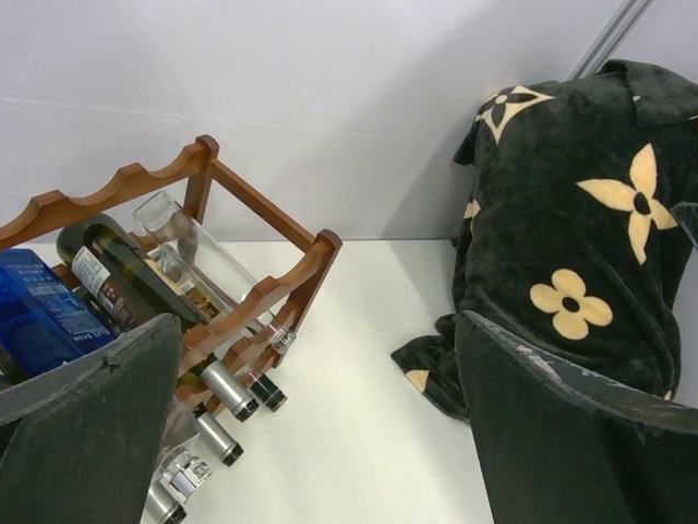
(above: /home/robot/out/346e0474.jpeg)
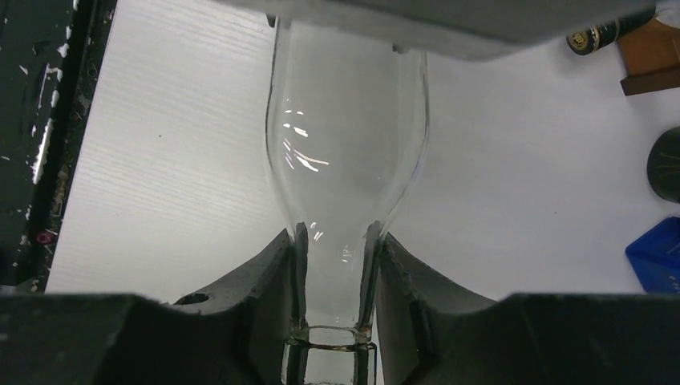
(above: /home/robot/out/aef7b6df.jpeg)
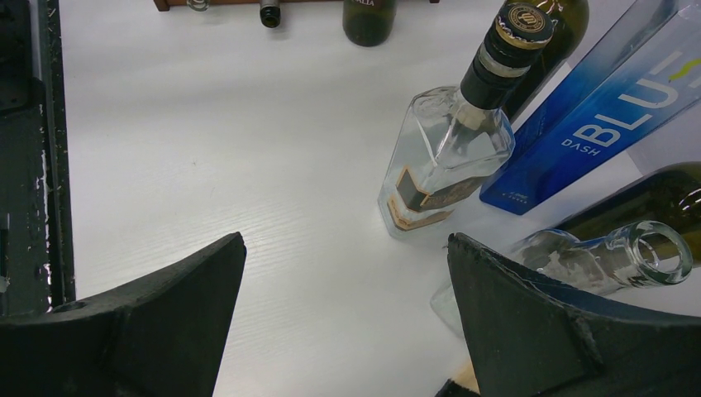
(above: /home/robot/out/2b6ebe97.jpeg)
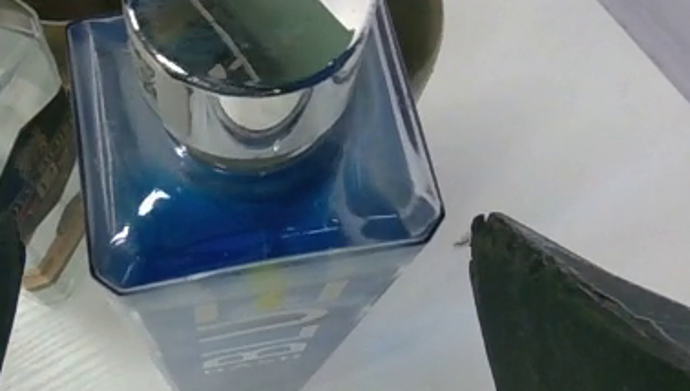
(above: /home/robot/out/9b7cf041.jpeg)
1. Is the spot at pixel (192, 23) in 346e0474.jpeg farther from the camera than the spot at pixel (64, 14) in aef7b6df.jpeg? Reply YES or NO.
YES
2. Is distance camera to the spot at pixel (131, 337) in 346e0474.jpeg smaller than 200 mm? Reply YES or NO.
YES
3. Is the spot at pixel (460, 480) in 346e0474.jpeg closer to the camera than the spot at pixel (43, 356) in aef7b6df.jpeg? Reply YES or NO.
NO
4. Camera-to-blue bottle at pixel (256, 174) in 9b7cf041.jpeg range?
125 mm
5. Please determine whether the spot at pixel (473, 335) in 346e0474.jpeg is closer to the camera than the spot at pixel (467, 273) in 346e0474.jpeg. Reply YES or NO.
YES
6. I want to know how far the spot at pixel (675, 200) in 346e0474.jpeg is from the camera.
721 mm
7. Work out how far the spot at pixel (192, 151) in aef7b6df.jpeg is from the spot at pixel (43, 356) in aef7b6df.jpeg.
247 mm
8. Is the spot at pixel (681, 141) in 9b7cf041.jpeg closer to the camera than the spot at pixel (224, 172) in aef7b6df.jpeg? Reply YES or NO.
NO
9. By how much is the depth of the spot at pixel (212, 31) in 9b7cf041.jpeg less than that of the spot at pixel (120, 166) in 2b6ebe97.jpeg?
330 mm
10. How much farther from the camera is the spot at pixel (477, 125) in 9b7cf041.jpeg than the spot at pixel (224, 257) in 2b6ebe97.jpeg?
325 mm
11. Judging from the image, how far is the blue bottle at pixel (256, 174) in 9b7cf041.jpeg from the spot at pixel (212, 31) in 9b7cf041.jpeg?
30 mm
